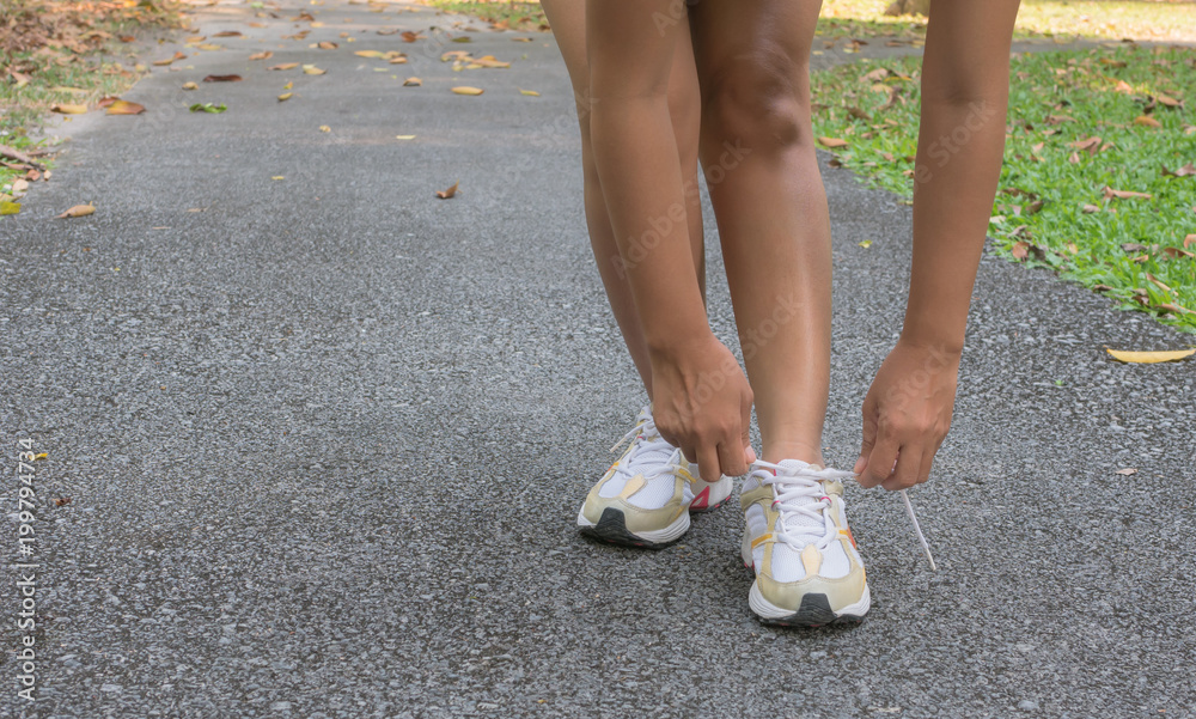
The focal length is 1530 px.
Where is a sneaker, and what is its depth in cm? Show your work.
Position in the image: (801, 547)
Edge pixels: (779, 464), (822, 623)
Apparent span = sqrt((822 - 779)^2 + (623 - 464)^2) = 165 px
Real span: about 13.5 cm
Distance from the camera = focal length * real span / apparent span = 1530 * 13.5 / 165 = 125.2 cm
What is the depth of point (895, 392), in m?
1.190
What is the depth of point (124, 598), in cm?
123.7
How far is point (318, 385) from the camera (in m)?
1.670
